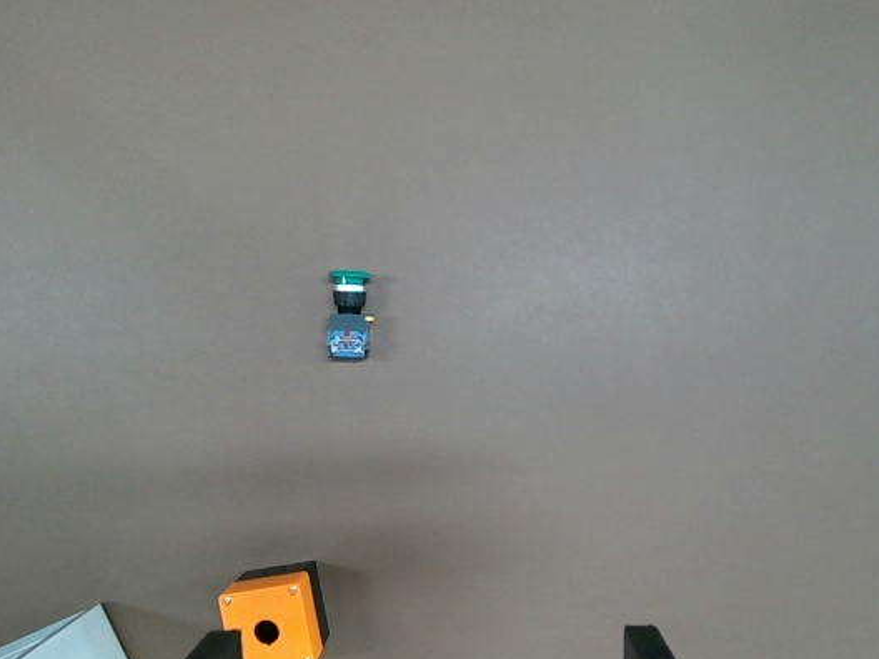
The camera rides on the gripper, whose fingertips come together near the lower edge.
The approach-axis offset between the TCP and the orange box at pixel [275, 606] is 37.2 cm.
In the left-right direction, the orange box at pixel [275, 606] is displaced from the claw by 15.8 cm left.
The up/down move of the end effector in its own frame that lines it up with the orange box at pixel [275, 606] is 16.0 cm down.
